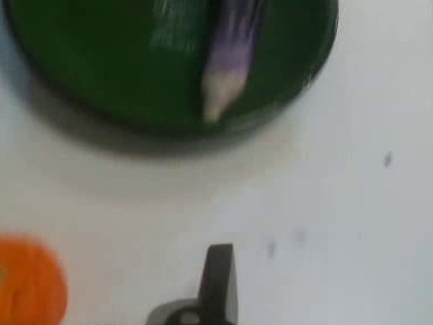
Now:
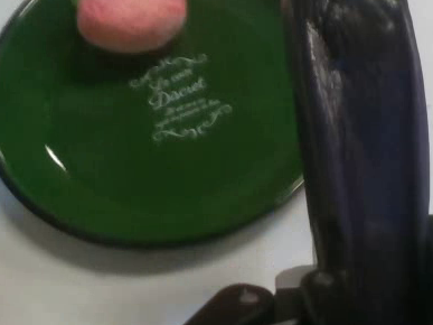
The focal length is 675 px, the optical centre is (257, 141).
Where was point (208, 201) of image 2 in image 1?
[183, 105]
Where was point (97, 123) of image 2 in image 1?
[102, 12]
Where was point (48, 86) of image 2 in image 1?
out of view
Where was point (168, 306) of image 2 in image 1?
[122, 181]
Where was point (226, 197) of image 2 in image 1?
[199, 107]
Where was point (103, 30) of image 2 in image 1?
out of view
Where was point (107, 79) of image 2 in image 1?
out of view
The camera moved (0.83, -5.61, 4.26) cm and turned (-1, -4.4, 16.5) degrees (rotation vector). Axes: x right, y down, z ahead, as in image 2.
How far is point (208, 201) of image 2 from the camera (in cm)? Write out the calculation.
Match in image 1: (183, 105)
Lens distortion: small
Corrected for the turn = (183, 105) rotated by (1, 4.4, -16.5) degrees = (226, 109)
Disparity in y = 109 - 201 = -92 px
Pixels from centre = 109 - 141 = -32 px
Depth = (focal length * move down - pixels from centre * move ahead) / disparity = (675 * (-5.61) - (-32) * 4.26) / (-92) = (-3786.75 - (-136.32)) / (-92) = -3650.43 / (-92) = 39.7 cm
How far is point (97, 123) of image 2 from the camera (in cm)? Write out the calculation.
Match in image 1: (102, 12)
Lens distortion: small
Corrected for the turn = (102, 12) rotated by (1, 4.4, -16.5) degrees = (123, 44)
Disparity in y = 44 - 123 = -79 px
Pixels from centre = 44 - 141 = -97 px
Depth = (focal length * move down - pixels from centre * move ahead) / disparity = (675 * (-5.61) - (-97) * 4.26) / (-79) = (-3786.75 - (-413.22)) / (-79) = -3373.53 / (-79) = 42.7 cm
